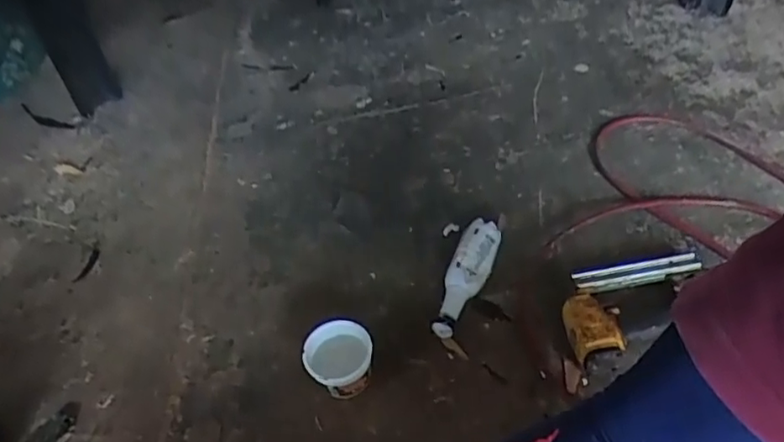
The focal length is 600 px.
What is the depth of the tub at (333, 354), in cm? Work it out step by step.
Edge pixels: (337, 318), (337, 398)
Real span ≈ 11.5 cm
Span in the image = 398 − 318 = 80 px
Depth = focal length × real span / span in the image = 600 × 11.5 / 80 = 86.2 cm
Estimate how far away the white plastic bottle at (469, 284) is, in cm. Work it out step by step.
Edge pixels: (491, 220), (441, 339)
Real span ≈ 20.6 cm
Span in the image = √((491 − 441)² + (339 − 220)²) = 129 px
Depth = focal length × real span / span in the image = 600 × 20.6 / 129 = 95.8 cm
